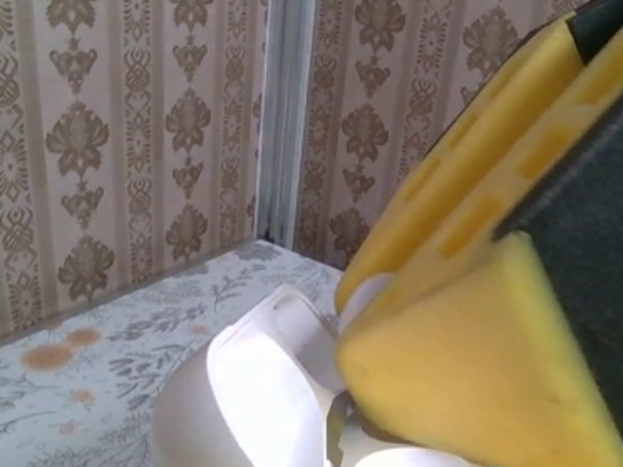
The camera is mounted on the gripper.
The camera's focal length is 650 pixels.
Distance of pixel (314, 394) from camera < 13 centimetres? -> Yep
Work out how far pixel (171, 245) is from the camera's viewpoint. (Unit: cm) Use a full sentence. -> Pixel (171, 245) is at a depth of 80.5 centimetres.
Estimate the true distance between pixel (314, 394) and pixel (389, 27). (Unit: cm) Use a full sentence. -> The distance of pixel (314, 394) from pixel (389, 27) is about 73.5 centimetres.
Distance from pixel (27, 312) to pixel (608, 92)? (Unit: cm) Use a full sentence. -> distance from pixel (608, 92) to pixel (27, 312) is roughly 68.3 centimetres
please estimate depth for pixel (389, 27)
(Unit: cm) Use a full sentence. -> From where the picture was taken, pixel (389, 27) is about 76.5 centimetres away.
Note to self: check how much farther pixel (27, 312) is from the camera than pixel (463, 292). (Unit: cm) Use a full sentence. -> The range offset of pixel (27, 312) beyond pixel (463, 292) is 60.3 centimetres.
What distance is pixel (82, 148) from the camera at? (Unit: cm) Use a full sentence. -> In this image, the depth of pixel (82, 148) is roughly 66.8 centimetres.
Work out how far pixel (608, 92) is from the camera's viewpoint. (Unit: cm) Use a full sentence. -> As far as I can tell, pixel (608, 92) is 6.6 centimetres from the camera.
